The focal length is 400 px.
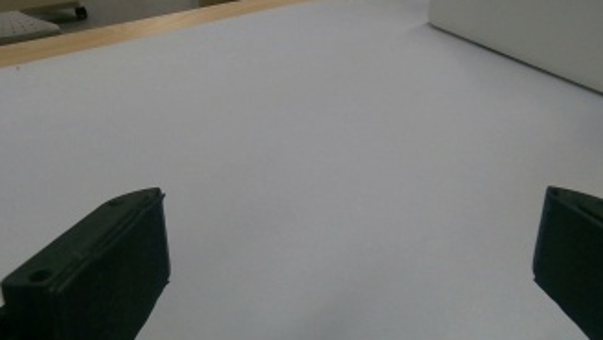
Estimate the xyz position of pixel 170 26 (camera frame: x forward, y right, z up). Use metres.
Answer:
(0.444, -0.144, 0.157)

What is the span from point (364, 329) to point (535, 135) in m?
0.214

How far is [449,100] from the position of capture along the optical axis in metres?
0.324

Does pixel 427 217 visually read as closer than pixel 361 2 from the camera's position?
Yes

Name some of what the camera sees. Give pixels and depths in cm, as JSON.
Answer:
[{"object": "white bin", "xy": [581, 22], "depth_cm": 33.1}]

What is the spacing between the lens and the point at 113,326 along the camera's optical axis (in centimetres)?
7.0

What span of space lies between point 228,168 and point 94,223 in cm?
16.9

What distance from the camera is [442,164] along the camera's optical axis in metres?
0.259

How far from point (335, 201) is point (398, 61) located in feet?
0.665

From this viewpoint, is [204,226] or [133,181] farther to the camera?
[133,181]

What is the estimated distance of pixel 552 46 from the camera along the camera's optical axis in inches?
13.97

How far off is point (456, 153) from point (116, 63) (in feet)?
0.922

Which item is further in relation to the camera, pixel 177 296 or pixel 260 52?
pixel 260 52

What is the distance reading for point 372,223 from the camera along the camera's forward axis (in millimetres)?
215

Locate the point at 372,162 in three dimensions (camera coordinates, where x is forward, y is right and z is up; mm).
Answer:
(256, 45, 5)

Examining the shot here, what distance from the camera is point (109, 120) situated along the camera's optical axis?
27.5 cm

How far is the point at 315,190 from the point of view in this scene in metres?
0.233

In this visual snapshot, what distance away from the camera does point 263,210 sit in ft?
0.716
